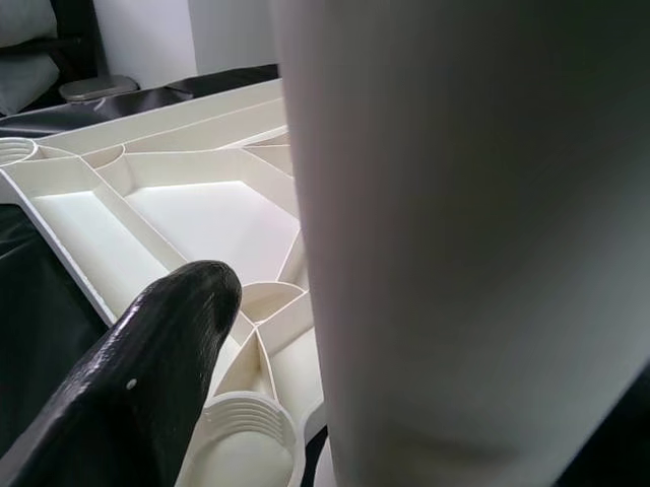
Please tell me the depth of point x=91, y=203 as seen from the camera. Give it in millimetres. 277
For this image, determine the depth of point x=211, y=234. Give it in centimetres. 26.4
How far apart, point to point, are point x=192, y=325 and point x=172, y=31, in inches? 35.9
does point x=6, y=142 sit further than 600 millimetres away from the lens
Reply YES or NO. NO
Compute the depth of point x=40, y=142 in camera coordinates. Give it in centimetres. 30.7
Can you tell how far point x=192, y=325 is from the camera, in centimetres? 7.3
